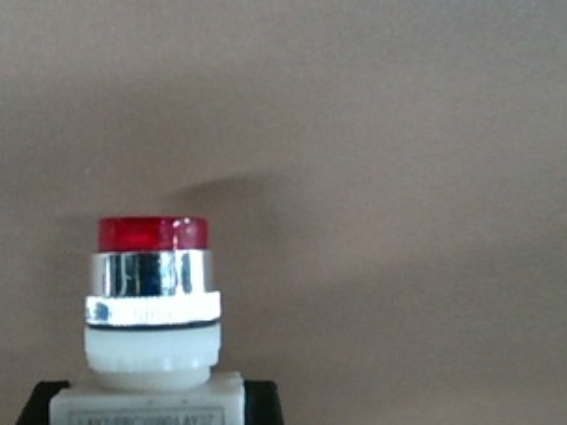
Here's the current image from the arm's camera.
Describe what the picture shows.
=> A red-capped push-button or indicator-style part with a shiny silver collar and white body sits at the lower left against a plain brownish background with soft shadows.
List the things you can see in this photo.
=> A push-button-style part with a red cap, a silver collar and a white base, dark pieces beside its base, and a plain brownish surface behind it.
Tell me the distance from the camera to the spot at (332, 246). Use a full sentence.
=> The distance from the camera to the spot at (332, 246) is 180mm.
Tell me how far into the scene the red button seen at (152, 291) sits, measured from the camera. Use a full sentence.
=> The red button seen at (152, 291) appears at a camera distance of 143mm.
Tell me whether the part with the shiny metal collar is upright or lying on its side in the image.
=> It appears upright, with its cap at the top.
